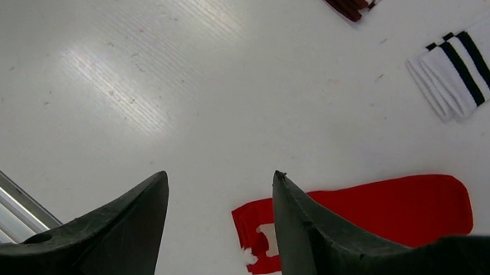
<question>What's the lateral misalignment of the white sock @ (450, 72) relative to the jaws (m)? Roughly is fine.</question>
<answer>0.22 m right to line up with the white sock @ (450, 72).</answer>
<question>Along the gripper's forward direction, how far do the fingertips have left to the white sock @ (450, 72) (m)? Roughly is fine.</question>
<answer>It's 0.18 m.</answer>
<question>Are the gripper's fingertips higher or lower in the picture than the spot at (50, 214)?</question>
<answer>In the picture, the gripper's fingertips appear higher than the spot at (50, 214).</answer>
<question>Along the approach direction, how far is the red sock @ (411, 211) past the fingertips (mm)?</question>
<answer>Roughly 83 mm ahead of the tips.</answer>
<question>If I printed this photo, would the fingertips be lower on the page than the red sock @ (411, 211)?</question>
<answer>No.</answer>
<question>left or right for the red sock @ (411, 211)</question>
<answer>Right, no doubt.</answer>
